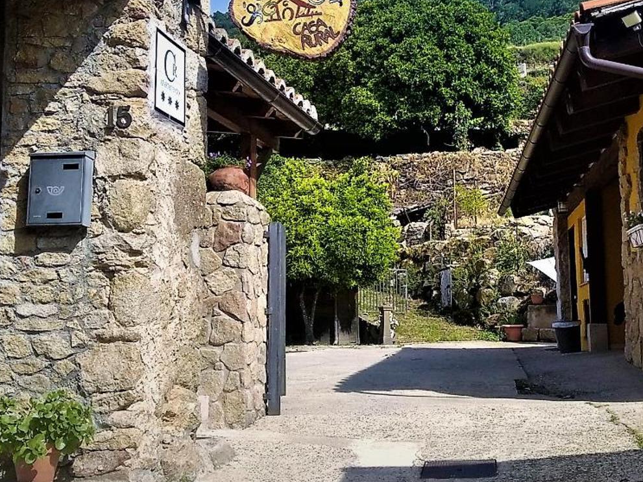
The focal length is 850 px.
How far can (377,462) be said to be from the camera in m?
5.42

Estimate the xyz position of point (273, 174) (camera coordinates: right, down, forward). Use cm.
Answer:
(-130, -186, 2377)

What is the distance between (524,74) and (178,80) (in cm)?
3777

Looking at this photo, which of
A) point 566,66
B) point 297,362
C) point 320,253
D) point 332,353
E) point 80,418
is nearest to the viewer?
point 80,418

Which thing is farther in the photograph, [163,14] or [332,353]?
[332,353]

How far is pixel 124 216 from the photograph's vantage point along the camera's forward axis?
14.9 ft

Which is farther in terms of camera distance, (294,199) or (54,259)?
(294,199)

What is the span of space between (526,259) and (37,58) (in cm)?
1889

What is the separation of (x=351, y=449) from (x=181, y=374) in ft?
4.30

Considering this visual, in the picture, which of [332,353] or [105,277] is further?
[332,353]

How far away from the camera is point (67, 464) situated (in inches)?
176

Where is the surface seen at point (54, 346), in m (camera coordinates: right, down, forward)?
(-1.35, 0.53, 4.55)

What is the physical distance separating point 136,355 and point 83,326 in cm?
31

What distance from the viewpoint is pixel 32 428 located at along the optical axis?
14.0 ft

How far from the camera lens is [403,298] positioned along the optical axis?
77.1ft

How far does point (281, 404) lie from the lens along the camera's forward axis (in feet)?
26.5

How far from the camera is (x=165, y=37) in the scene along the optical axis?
16.1ft

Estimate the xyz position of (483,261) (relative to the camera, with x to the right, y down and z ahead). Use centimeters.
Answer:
(433, 54, 2231)

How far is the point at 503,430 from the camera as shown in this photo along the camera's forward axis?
6064 mm

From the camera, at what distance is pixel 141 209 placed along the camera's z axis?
4.54 m

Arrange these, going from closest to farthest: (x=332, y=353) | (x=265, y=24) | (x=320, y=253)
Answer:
1. (x=265, y=24)
2. (x=332, y=353)
3. (x=320, y=253)

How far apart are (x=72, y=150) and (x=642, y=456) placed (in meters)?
3.59

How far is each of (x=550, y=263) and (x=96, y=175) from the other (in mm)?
16713
